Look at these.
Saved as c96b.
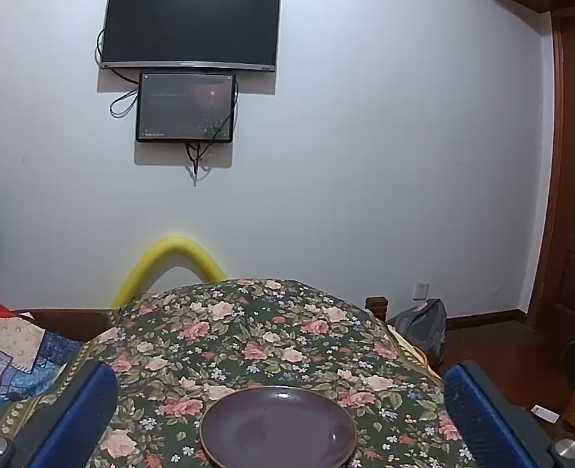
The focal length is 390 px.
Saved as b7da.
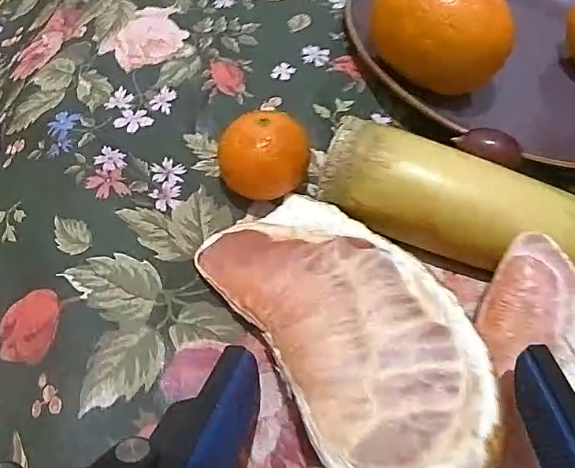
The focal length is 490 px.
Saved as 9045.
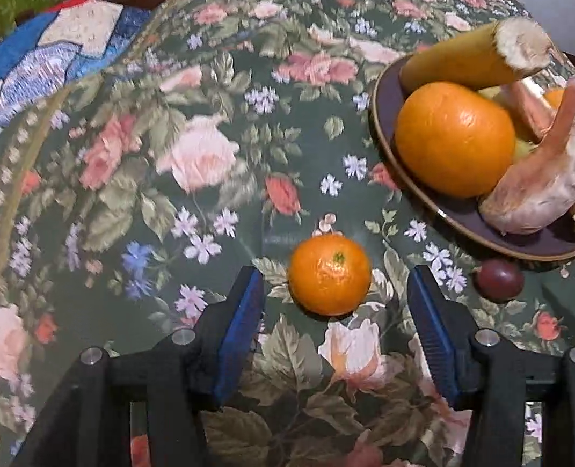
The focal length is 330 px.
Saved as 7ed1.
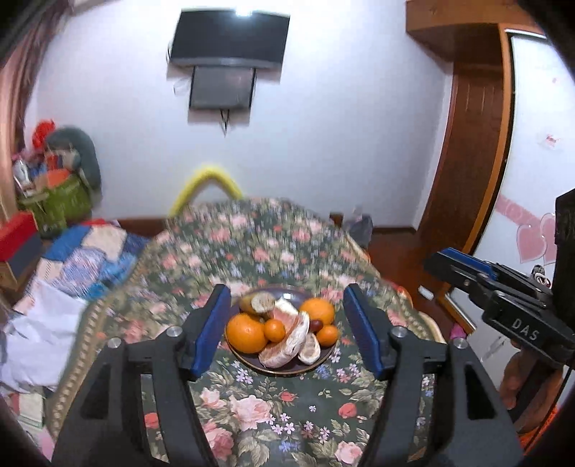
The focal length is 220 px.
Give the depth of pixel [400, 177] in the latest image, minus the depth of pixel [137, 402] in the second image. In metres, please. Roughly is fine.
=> 1.8 meters
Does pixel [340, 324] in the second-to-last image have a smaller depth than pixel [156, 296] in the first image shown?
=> Yes
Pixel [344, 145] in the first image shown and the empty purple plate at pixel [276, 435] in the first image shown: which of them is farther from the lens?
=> Pixel [344, 145] in the first image shown
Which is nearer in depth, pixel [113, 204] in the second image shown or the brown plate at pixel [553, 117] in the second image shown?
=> Pixel [113, 204] in the second image shown
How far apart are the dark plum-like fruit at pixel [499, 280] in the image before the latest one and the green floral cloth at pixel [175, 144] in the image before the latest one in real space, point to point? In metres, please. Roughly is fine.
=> 0.2 meters
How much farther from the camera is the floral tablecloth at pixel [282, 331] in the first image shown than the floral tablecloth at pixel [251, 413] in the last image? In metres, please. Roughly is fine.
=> 0.6 meters
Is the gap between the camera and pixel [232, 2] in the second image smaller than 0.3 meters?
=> Yes
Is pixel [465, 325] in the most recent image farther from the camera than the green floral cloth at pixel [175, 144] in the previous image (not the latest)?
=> Yes
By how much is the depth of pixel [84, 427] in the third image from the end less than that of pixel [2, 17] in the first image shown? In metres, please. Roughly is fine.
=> 1.1 meters
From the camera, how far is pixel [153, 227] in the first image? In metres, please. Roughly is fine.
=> 1.6 meters
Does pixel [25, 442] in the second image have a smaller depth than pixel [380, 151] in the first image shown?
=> Yes
